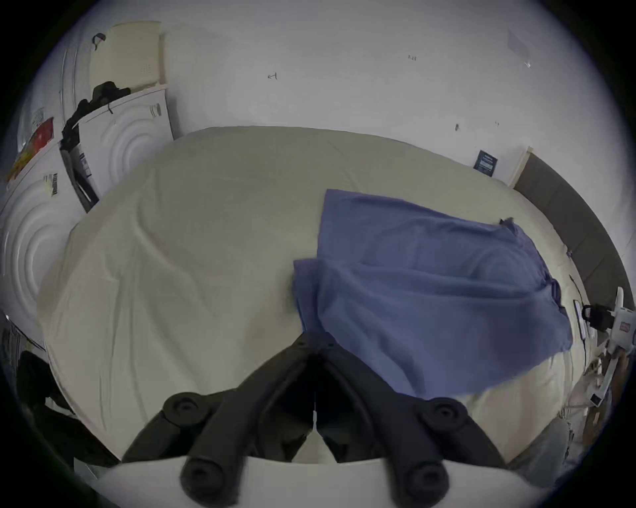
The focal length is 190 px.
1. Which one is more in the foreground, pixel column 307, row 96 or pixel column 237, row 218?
pixel column 237, row 218
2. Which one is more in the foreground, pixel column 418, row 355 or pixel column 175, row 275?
pixel column 418, row 355
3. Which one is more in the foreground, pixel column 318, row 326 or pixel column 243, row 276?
pixel column 318, row 326
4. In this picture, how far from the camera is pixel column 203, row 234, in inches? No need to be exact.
10 inches
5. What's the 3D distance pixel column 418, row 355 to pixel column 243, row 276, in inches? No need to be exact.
8 inches
